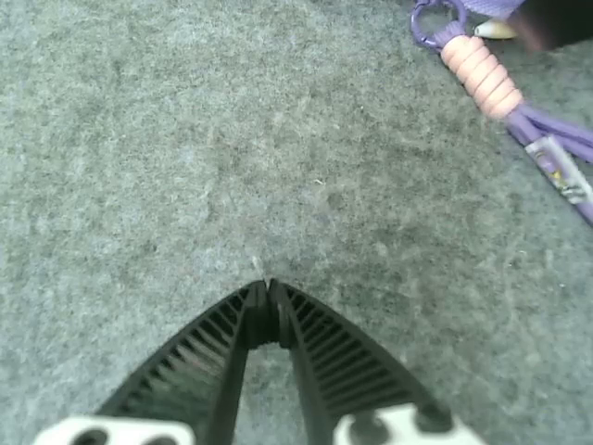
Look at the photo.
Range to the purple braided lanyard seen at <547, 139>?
17.2 cm
